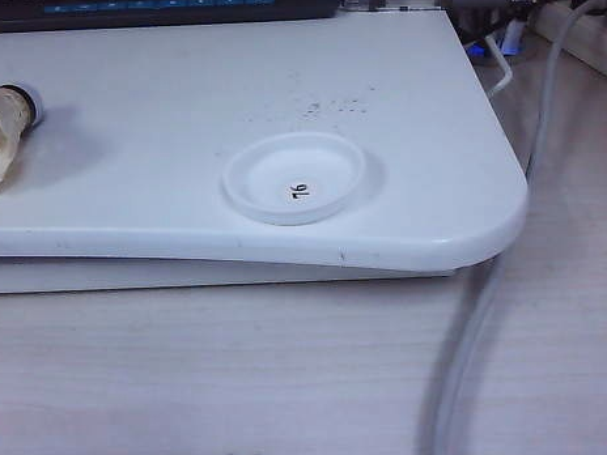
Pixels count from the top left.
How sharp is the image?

Slightly soft and grainy

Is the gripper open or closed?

Can't tell; no gripper is clearly visible

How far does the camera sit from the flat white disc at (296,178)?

Around 28.7 cm.

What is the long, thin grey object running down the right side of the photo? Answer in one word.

Cable

